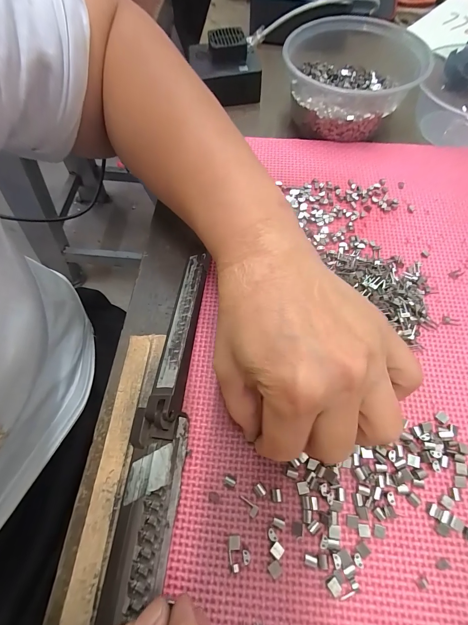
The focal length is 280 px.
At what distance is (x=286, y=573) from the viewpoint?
0.500 feet

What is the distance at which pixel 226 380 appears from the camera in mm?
150

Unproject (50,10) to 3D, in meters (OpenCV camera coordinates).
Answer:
(-0.102, -0.167, 0.155)

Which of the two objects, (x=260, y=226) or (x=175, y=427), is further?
(x=175, y=427)

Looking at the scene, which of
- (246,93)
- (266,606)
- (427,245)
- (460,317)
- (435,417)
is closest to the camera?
(266,606)

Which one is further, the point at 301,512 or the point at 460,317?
the point at 460,317

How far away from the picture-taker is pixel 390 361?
138 mm

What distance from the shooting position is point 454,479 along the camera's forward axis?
166mm

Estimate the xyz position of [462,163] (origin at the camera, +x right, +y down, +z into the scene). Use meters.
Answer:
(0.228, -0.148, 0.278)

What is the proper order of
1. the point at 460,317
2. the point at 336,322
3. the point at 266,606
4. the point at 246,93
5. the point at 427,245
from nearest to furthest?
1. the point at 336,322
2. the point at 266,606
3. the point at 460,317
4. the point at 427,245
5. the point at 246,93

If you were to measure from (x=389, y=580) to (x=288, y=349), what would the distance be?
0.15m

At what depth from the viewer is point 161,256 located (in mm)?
254

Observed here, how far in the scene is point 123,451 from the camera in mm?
190

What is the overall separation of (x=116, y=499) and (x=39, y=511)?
162 millimetres

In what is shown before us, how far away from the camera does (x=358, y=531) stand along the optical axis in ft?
0.52

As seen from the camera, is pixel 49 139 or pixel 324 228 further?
pixel 324 228

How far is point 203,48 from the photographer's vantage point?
0.33 m

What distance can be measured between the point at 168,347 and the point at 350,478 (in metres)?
0.14

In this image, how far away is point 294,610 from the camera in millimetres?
146

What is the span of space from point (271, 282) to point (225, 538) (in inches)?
5.80

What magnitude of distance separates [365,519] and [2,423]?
0.25 m

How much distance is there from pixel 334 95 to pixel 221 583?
0.43 meters

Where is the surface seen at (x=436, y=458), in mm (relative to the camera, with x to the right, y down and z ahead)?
(123, 88, 169)
